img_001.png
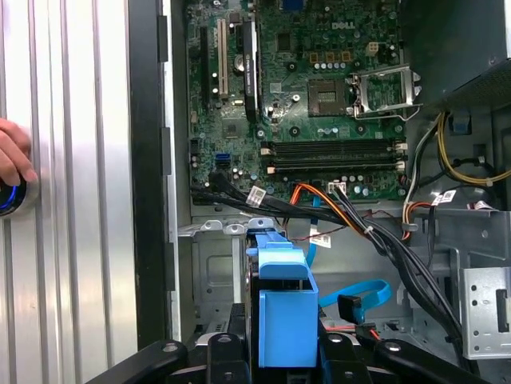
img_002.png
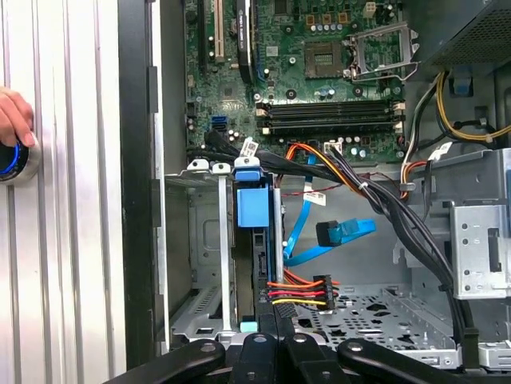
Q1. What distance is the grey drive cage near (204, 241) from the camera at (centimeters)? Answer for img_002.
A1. 37.3

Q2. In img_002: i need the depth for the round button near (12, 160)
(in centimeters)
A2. 36.3

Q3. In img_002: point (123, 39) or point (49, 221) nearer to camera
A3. point (123, 39)

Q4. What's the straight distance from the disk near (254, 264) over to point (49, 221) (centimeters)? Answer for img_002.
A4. 30.3

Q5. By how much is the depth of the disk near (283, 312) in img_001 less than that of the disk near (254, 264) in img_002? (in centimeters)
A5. 11.1

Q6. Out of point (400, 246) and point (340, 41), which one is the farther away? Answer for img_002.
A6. point (340, 41)

